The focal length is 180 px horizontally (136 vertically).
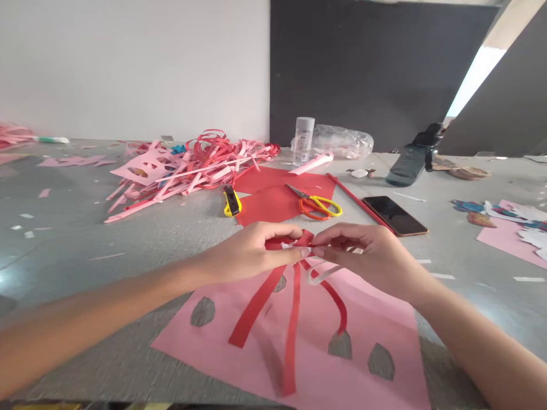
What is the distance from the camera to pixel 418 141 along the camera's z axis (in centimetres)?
44.2

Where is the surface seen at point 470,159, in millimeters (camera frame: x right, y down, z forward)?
(939, -288, 760)

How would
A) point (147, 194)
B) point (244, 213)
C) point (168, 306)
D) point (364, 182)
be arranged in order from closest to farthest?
1. point (168, 306)
2. point (244, 213)
3. point (147, 194)
4. point (364, 182)

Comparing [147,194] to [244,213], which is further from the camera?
[147,194]

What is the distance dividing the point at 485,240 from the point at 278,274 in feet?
1.56

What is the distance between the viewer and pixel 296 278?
21.0 cm

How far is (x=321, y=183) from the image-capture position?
0.54m

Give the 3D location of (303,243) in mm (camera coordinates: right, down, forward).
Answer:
(39, 65, 229)

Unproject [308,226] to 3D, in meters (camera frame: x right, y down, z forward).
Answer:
(0.079, 0.063, 0.388)

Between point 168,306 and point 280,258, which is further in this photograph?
point 168,306

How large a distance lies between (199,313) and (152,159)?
57.9 centimetres

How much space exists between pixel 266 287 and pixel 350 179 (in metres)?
0.52

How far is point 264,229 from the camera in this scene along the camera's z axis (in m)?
0.22

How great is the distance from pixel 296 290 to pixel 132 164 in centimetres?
62.7

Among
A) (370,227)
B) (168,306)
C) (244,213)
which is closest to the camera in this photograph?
(370,227)

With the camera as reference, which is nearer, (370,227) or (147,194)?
(370,227)

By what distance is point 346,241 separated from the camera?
0.825 ft

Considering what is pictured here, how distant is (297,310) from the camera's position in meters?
0.20

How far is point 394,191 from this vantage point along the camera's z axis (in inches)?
20.07

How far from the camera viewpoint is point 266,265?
0.615 feet

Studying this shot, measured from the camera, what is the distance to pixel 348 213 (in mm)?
419

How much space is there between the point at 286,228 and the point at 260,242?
4.2cm

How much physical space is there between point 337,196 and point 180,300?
1.423ft
